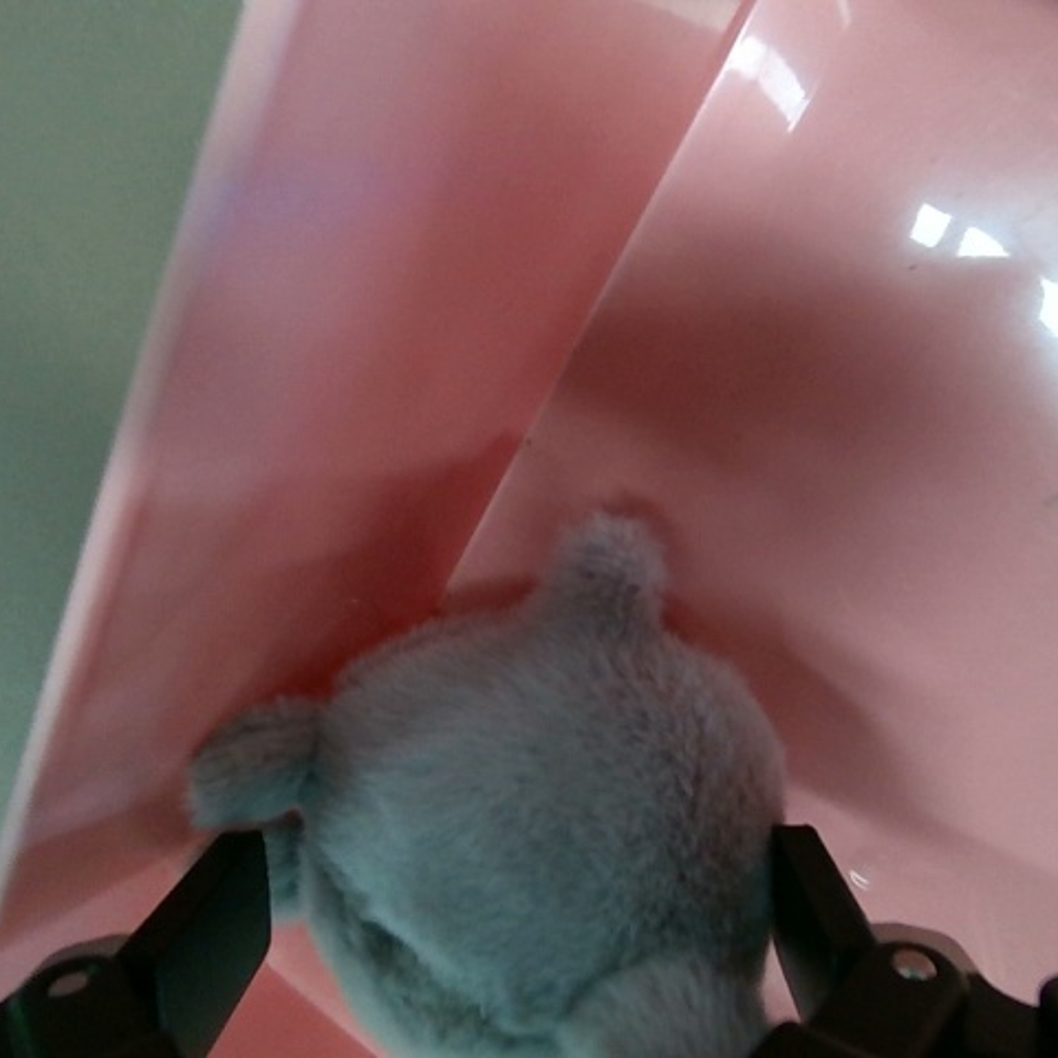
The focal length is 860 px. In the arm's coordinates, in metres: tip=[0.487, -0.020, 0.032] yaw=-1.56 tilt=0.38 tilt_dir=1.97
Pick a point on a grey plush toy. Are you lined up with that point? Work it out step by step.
Grey plush toy: pixel (516, 847)
Spot straight below the gripper: (520, 842)
Error right in the picture ≈ 0.012 m
Error up in the picture ≈ 0.021 m
Picture right, in the arm's axes = (cos(yaw), sin(yaw)) = (cos(-1.56), sin(-1.56)) = (0.011, -1.000)
Picture up, in the arm's axes = (-sin(yaw), cos(yaw)) = (1.000, 0.011)
Move = error right × picture right + error up × picture up = 0.012 × (0.011, -1.000) + 0.021 × (1.000, 0.011) = (0.021, -0.012) m
Target = tip + move = (0.487, -0.020) + (0.021, -0.012) = (0.508, -0.032) m
Distance to move = √(0.021² + (-0.012)²) = 0.024 m
Lined up (within 0.02 m)? 0.024 ≥ 0.02, so no
